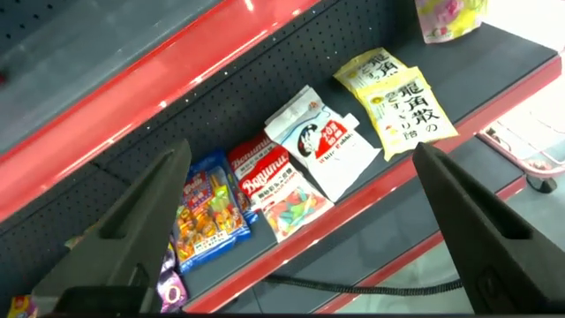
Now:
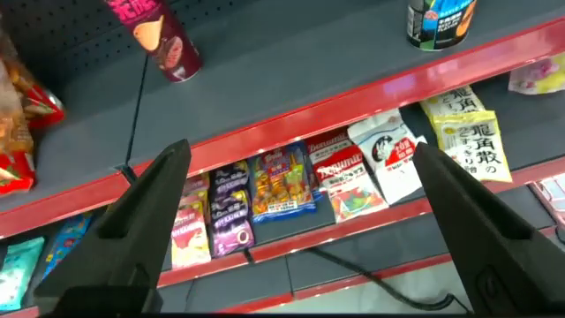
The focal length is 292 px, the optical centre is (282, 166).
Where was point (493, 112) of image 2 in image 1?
[416, 68]
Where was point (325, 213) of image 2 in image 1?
[264, 234]
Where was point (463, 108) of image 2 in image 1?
[385, 72]
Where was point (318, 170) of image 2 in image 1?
[244, 186]
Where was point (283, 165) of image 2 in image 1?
[205, 192]
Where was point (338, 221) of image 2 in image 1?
[280, 240]
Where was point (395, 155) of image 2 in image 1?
[324, 143]
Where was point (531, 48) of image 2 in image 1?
out of view
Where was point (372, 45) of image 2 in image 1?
out of view
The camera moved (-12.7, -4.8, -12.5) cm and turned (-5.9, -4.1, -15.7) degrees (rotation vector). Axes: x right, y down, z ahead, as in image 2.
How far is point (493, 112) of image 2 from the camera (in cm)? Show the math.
In image 1: (416, 68)
Lens distortion: small
Without the rotation = (416, 68) rotated by (5.9, 4.1, 15.7) degrees = (475, 76)
Shift in y = 76 - 112 = -36 px
Pixels from centre = 76 - 166 = -90 px
Depth = (focal length * move down - pixels from centre * move ahead) / shift = (292 * (-4.8) - (-90) * (-12.5)) / (-36) = (-1401.6 - 1125) / (-36) = -2526.6 / (-36) = 70.2 cm
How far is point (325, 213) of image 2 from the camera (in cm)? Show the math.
In image 1: (264, 234)
Lens distortion: small
Without the rotation = (264, 234) rotated by (5.9, 4.1, 15.7) degrees = (272, 199)
Shift in x = 272 - 325 = -53 px
Pixels from centre = 272 - 282 = -10 px
Depth = (focal length * move right - pixels from centre * move ahead) / shift = (292 * (-12.7) - (-10) * (-12.5)) / (-53) = (-3708.4 - 125) / (-53) = -3833.4 / (-53) = 72.3 cm
